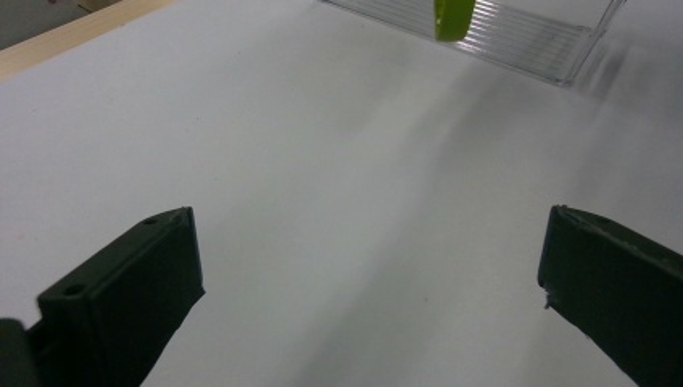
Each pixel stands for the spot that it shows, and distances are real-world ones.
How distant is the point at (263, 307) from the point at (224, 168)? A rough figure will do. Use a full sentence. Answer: Measured point to point, the point at (224, 168) and the point at (263, 307) are 10 cm apart.
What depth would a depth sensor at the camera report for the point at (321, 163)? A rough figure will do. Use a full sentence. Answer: The point at (321, 163) appears at a camera distance of 23 cm.
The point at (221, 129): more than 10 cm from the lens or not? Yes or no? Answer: Yes.
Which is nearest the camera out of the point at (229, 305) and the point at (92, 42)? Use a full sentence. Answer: Between the point at (229, 305) and the point at (92, 42), the one closer to the camera is the point at (229, 305).
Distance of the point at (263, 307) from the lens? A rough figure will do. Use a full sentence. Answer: From the viewpoint of this photo, the point at (263, 307) is 17 cm away.
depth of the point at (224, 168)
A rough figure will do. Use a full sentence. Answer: The point at (224, 168) is at a depth of 23 cm.
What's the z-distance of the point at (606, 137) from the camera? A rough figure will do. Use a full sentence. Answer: The estimated depth of the point at (606, 137) from the camera is 24 cm.
